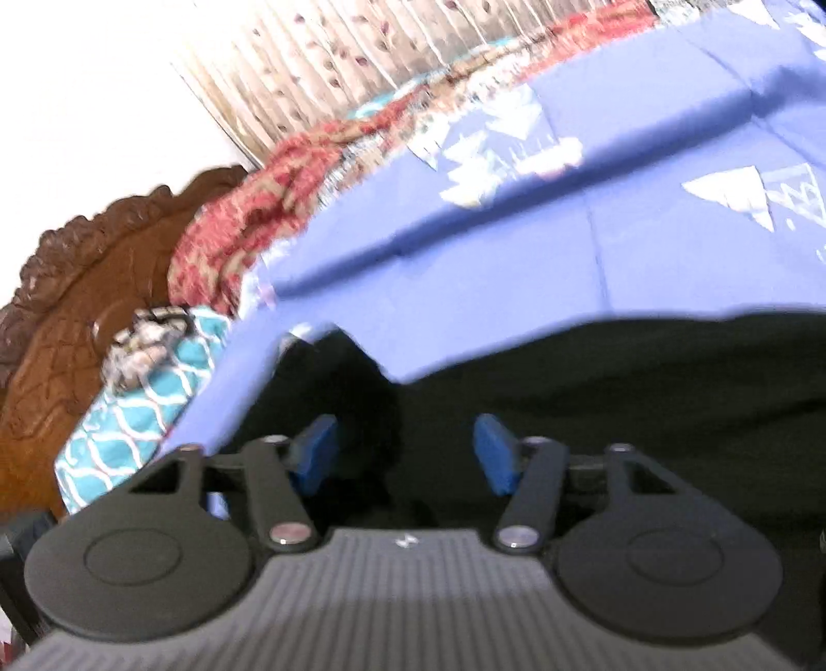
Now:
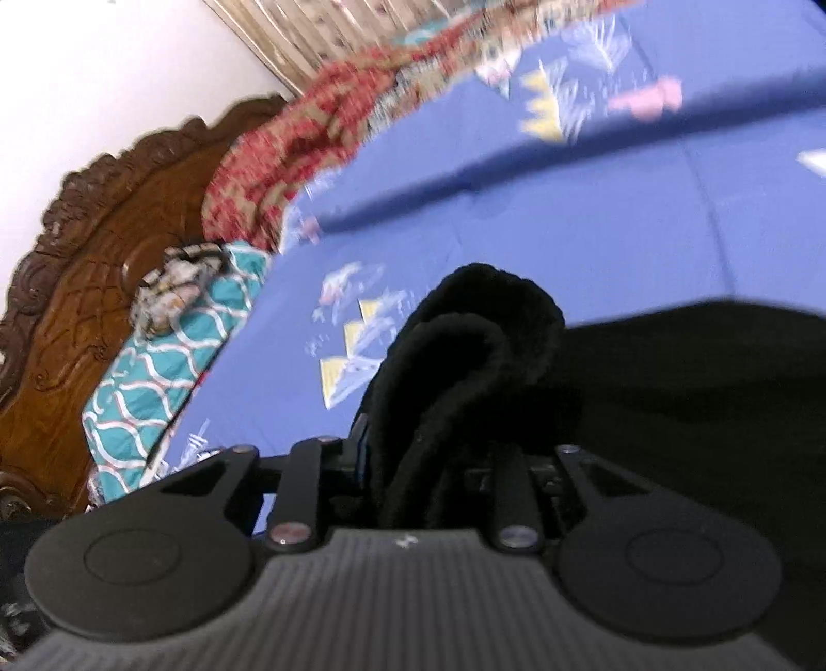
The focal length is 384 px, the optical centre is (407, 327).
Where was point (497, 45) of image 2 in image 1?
[428, 121]
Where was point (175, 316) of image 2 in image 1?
[144, 373]
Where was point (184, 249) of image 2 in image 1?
[152, 311]
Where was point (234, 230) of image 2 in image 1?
[198, 296]
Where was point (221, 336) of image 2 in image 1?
[186, 394]
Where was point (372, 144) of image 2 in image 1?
[322, 215]
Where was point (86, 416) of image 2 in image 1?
[59, 466]
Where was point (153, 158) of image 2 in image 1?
[123, 222]
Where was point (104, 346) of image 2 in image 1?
[75, 400]
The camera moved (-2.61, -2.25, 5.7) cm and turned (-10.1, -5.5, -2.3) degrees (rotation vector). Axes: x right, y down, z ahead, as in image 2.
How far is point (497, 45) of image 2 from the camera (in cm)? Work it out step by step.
Same point in image 1: (428, 121)
Lens distortion: too large to triangulate
Depth by eye ~ 42.3 cm
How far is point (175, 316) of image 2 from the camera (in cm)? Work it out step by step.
Same point in image 1: (144, 373)
Lens distortion: too large to triangulate
Depth by eye ~ 62.6 cm
